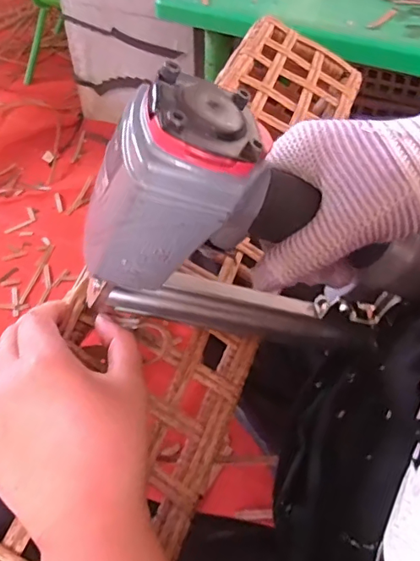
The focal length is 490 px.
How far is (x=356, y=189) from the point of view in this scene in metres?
0.233

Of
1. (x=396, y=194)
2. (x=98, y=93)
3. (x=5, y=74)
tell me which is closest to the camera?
(x=396, y=194)

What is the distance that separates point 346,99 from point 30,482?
47.6 cm

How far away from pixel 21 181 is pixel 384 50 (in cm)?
107.8

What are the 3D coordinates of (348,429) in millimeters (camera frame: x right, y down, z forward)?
(87, 93, 343)

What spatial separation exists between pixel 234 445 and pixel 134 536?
2.350 ft

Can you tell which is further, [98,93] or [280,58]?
[98,93]

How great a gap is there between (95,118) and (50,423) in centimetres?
146.1

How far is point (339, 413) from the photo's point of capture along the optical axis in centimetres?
36.4

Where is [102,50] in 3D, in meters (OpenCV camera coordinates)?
(-0.308, -0.660, 1.299)

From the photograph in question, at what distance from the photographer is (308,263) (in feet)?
0.818

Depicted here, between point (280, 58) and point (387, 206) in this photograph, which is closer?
point (387, 206)

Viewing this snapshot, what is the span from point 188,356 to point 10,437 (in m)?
0.136

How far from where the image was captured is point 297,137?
247mm

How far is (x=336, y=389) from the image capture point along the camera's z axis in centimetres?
39.1

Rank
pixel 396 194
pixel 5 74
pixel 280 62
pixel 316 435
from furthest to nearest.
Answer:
pixel 5 74 → pixel 280 62 → pixel 316 435 → pixel 396 194

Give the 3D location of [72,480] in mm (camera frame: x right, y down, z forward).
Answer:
(-65, 90, 231)

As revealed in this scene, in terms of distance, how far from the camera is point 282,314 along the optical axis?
1.119 feet

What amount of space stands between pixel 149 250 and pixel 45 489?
12.0cm

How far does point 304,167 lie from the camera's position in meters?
0.248

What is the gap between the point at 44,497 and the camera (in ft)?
0.764

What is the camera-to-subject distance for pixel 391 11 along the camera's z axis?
0.827m

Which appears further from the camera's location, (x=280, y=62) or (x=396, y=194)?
(x=280, y=62)
